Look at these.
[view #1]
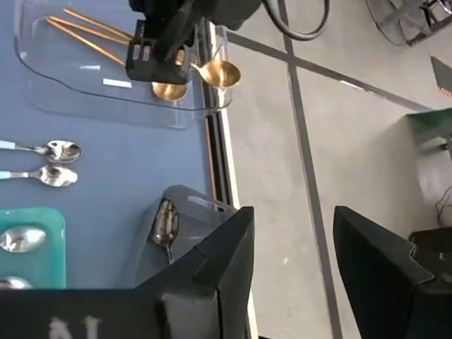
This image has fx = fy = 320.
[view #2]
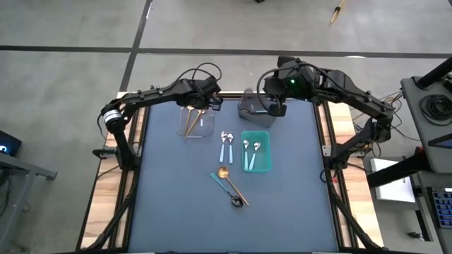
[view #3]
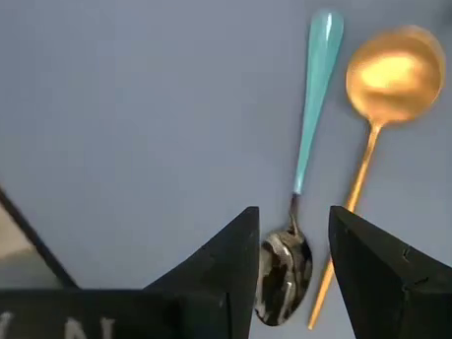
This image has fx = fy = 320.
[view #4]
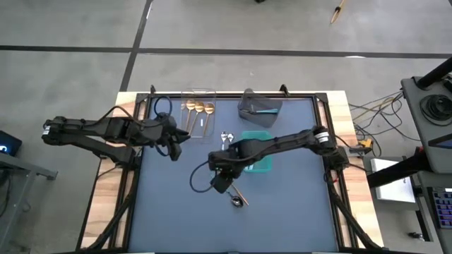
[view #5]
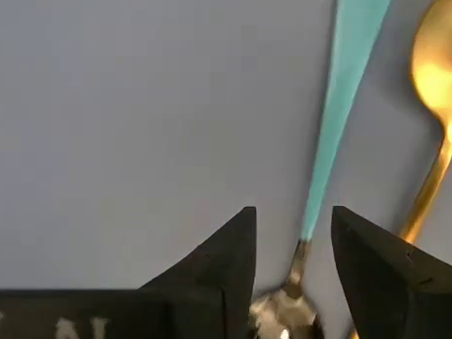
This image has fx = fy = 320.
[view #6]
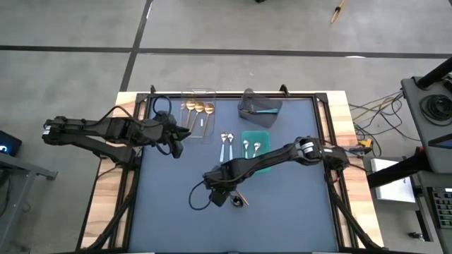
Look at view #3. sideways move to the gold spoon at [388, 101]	right: 0.056 metres
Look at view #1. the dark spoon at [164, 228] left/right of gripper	left
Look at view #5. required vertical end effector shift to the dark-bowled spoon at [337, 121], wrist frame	up: 0.030 metres
